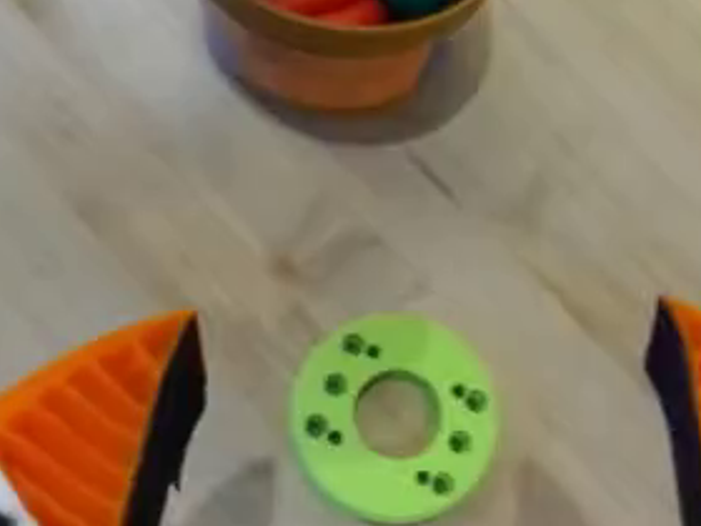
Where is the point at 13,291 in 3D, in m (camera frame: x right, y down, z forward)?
(-0.143, 0.013, 0.402)

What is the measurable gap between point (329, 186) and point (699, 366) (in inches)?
11.50

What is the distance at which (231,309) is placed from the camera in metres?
0.409

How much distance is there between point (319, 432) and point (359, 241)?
93 mm

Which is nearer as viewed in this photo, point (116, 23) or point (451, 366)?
point (451, 366)

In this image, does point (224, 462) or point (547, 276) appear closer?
point (224, 462)

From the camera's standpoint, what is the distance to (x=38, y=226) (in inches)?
16.24

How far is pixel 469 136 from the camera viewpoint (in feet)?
1.476

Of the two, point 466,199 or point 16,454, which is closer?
point 16,454

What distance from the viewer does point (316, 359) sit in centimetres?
38.7

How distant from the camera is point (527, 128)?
455 mm

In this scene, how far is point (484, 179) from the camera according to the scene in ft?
1.454

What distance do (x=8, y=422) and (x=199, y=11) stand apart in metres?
0.344

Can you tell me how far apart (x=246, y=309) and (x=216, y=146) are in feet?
0.263

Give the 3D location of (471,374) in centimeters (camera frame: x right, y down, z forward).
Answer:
(5.2, 4.8, 38.9)

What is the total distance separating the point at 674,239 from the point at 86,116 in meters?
0.286

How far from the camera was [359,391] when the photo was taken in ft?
1.255

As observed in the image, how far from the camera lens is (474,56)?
465 mm

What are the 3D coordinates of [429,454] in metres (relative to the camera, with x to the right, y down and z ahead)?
(0.033, 0.079, 0.376)

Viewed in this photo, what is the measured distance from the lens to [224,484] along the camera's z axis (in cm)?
38.5

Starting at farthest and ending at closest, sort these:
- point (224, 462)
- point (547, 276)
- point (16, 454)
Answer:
point (547, 276), point (224, 462), point (16, 454)

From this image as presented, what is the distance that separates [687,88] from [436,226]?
16.0 centimetres

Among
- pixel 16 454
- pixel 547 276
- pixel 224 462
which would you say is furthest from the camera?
pixel 547 276
